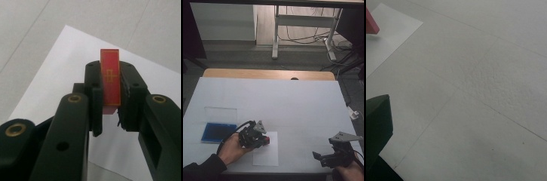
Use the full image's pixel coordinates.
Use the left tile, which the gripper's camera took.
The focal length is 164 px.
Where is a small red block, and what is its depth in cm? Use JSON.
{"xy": [110, 80], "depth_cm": 10.5}
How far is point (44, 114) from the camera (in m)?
0.136
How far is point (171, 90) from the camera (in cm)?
14.7
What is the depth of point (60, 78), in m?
0.145
